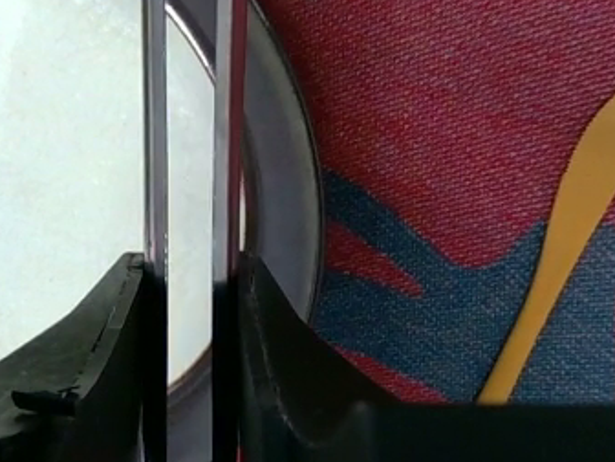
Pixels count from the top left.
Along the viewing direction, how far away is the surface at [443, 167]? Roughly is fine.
21 centimetres
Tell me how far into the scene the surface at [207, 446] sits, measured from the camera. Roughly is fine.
23 centimetres
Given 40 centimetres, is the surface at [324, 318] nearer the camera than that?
yes
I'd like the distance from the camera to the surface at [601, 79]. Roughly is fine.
19 centimetres
